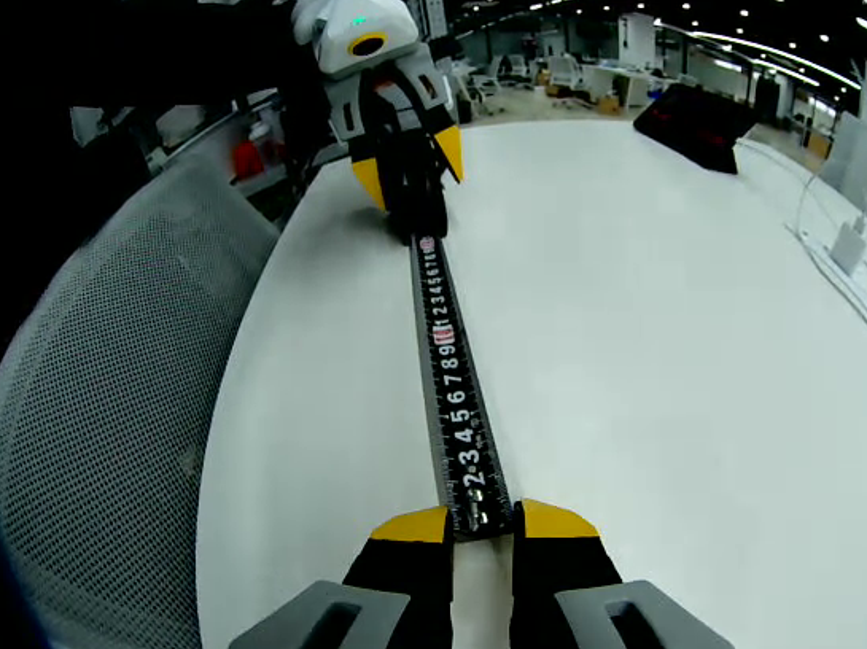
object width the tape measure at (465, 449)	2.6 cm.
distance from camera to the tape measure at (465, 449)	13.4 cm.
